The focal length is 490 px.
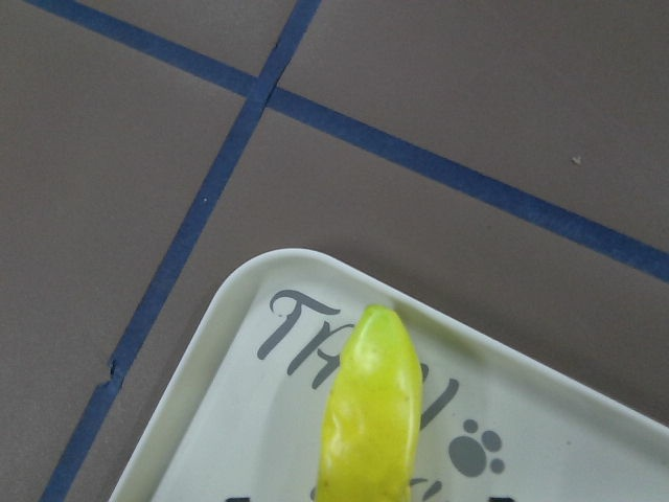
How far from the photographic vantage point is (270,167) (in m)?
0.204

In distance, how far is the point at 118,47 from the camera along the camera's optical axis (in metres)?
0.225

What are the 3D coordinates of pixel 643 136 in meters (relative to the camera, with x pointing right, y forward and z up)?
(0.114, 0.179, 0.043)

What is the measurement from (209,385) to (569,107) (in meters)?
0.177

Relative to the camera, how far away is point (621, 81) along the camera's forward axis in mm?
183

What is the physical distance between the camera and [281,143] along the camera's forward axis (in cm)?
20.4

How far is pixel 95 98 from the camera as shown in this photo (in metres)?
0.223

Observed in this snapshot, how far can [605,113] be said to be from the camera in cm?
18.3

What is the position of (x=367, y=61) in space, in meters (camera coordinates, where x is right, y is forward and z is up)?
(0.013, 0.202, 0.080)

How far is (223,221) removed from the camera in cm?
20.5

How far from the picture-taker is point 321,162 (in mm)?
200

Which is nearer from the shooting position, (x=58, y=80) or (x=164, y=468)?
(x=164, y=468)

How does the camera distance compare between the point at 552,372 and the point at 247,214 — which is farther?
the point at 247,214

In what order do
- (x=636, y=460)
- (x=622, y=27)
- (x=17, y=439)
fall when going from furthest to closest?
(x=17, y=439) → (x=622, y=27) → (x=636, y=460)

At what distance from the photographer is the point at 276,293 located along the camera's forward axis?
0.635ft

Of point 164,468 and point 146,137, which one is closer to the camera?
point 164,468

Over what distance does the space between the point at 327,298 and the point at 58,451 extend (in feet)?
0.436

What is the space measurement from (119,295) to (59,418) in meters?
0.058

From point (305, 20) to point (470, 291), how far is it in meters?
0.134

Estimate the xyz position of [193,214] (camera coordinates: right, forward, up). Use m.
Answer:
(-0.060, 0.207, 0.017)

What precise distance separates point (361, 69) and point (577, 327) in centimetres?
13.1

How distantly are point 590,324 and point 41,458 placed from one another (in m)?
0.227

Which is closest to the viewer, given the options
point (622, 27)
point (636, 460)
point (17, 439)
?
point (636, 460)
